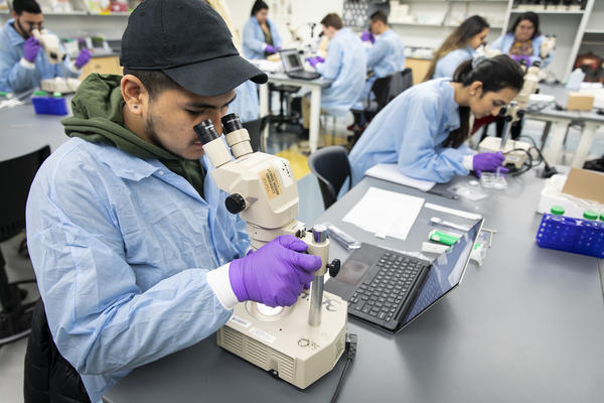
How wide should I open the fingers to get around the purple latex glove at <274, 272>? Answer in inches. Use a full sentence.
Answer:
The span of the purple latex glove at <274, 272> from edge to edge is 3.4 in.
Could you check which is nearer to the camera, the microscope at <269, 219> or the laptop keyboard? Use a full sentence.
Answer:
When the microscope at <269, 219> and the laptop keyboard are compared by distance to the camera, the closer is the microscope.
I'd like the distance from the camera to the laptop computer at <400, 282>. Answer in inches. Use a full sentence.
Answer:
In camera coordinates, the laptop computer at <400, 282> has a depth of 32.9 in.
